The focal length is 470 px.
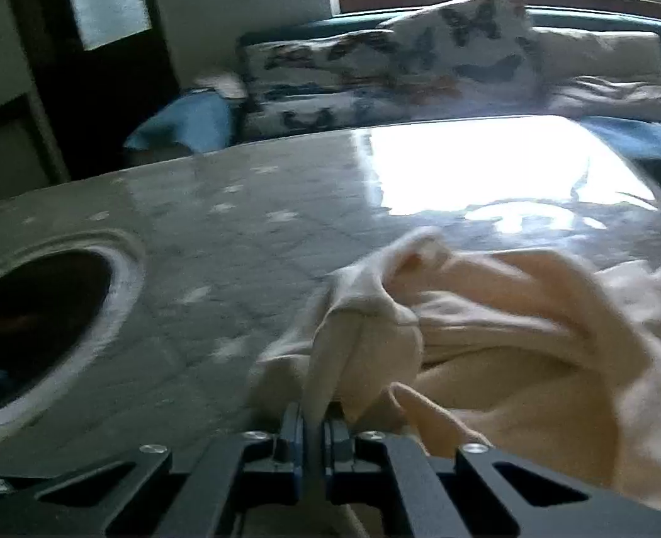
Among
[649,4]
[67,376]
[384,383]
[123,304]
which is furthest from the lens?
[649,4]

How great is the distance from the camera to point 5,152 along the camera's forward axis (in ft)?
7.33

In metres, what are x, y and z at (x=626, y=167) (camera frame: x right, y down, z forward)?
(0.299, -0.107, 0.396)

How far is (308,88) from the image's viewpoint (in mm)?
1686

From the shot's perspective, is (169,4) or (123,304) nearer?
(123,304)

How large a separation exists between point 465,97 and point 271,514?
1.69 metres

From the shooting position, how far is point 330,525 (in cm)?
15.5

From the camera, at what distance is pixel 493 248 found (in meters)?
0.32

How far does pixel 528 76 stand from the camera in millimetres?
1567

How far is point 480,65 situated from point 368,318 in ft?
5.61

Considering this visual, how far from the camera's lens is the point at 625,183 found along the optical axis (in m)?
0.37

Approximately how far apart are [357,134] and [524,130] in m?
0.20

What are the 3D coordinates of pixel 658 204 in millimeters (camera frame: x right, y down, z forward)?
(287, -61, 333)

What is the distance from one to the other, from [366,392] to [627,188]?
0.35 meters

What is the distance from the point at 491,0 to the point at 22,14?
2.31 m

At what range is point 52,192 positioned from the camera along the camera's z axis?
63.6cm

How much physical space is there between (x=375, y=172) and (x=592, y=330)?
0.31 metres

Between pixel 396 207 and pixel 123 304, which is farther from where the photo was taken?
pixel 396 207

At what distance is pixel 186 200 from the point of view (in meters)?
0.49

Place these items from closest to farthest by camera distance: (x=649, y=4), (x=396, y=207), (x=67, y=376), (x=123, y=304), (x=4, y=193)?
(x=67, y=376) → (x=123, y=304) → (x=396, y=207) → (x=649, y=4) → (x=4, y=193)

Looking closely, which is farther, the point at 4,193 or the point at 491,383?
the point at 4,193

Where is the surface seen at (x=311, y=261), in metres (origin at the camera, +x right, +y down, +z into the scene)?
(-0.014, -0.006, 0.346)

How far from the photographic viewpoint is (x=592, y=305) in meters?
0.18
